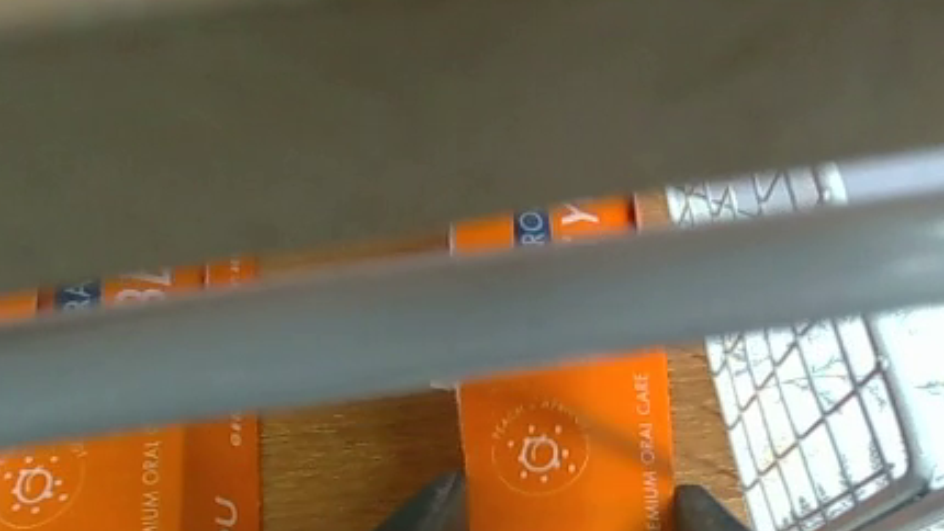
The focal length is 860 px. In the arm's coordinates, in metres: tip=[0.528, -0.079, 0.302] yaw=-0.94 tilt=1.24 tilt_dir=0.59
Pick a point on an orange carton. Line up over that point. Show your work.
Orange carton: at (569, 475)
Where the gripper would land: (571, 500)
Error right in the picture ≈ -0.003 m
Error up in the picture ≈ 0.000 m
Picture right, in the arm's axes = (cos(yaw), sin(yaw)) = (cos(-0.94), sin(-0.94)) = (0.590, -0.808)
Picture up, in the arm's axes = (-sin(yaw), cos(yaw)) = (0.808, 0.590)
Move = error right * picture right + error up * picture up = -0.003 * (0.590, -0.808) + 0.000 * (0.808, 0.590) = (-0.002, 0.002) m
New position = tip + move = (0.528, -0.079) + (-0.002, 0.002) = (0.526, -0.077) m
Distance to move = sqrt((-0.002)^2 + 0.002^2) = 0.003 m
Lined up already (within 0.02 m)? 0.003 < 0.02, so yes
